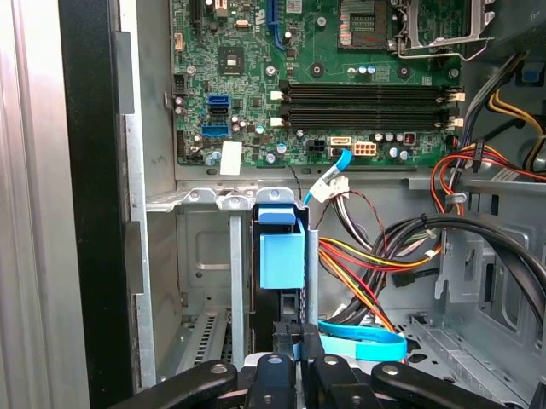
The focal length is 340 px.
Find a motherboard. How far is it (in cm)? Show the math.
Pixel: (300, 80)
Edges: (173, 83), (458, 83)
Span in pixels = 458 - 173 = 285 px
Physical span ~ 24.1 cm
Distance from the camera = focal length * physical span / span in pixels = 340 * 24.1 / 285 = 28.8 cm
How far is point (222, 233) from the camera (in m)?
0.310
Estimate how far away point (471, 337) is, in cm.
27.9
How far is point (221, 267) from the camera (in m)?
0.313
